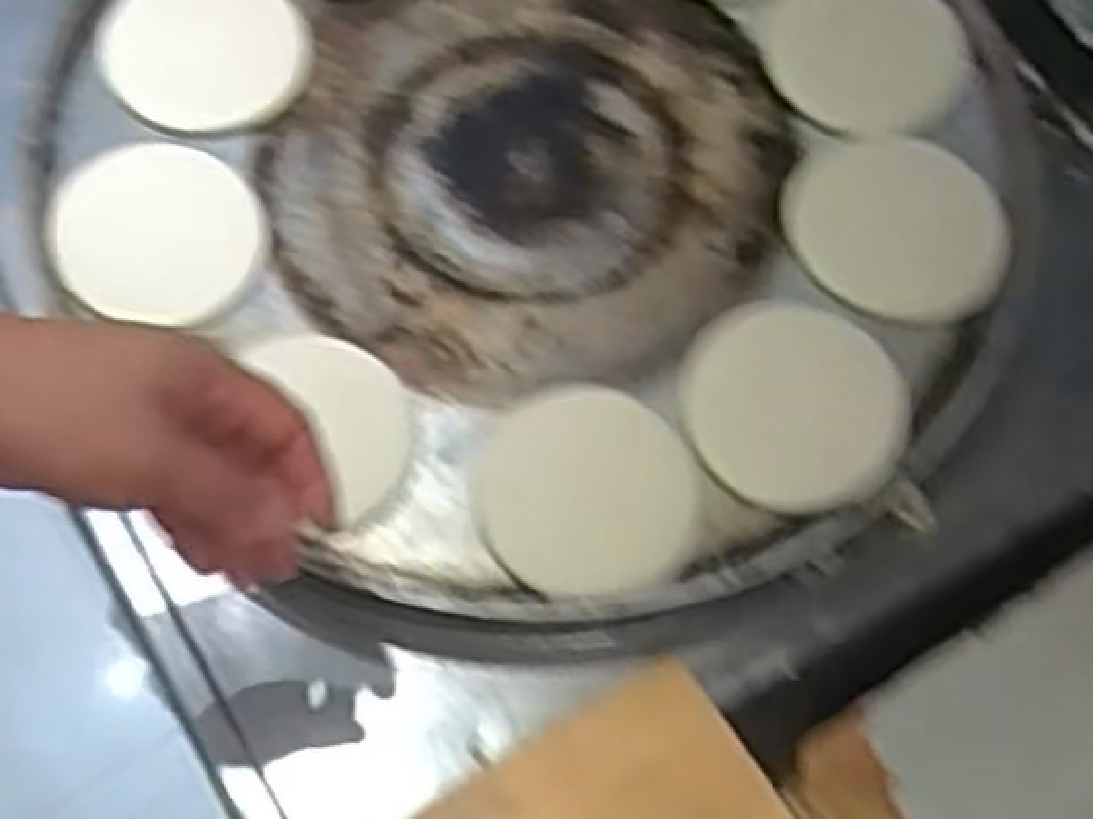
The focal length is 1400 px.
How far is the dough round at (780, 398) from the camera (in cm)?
69.1
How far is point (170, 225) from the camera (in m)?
0.72
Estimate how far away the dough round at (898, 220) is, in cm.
72.9
